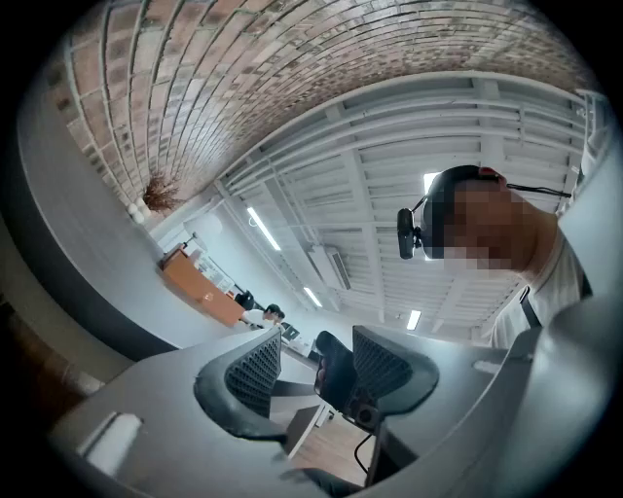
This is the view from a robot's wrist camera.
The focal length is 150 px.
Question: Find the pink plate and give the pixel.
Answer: No pink plate visible

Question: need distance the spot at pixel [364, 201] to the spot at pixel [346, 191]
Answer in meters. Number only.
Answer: 0.39

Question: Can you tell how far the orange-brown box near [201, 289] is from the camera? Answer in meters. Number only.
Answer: 0.26

